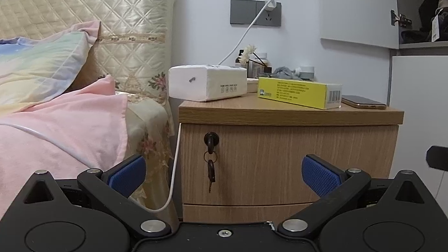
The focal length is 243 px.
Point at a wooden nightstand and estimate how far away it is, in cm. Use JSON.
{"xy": [288, 159], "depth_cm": 36.9}
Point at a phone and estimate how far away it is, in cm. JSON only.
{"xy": [363, 102], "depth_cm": 39.6}
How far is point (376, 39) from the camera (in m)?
0.762
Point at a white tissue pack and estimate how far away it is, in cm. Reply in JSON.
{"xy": [207, 81], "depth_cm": 38.2}
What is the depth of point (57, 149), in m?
0.222
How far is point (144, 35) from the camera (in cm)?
64.2
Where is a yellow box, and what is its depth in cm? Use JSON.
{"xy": [299, 91], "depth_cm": 39.4}
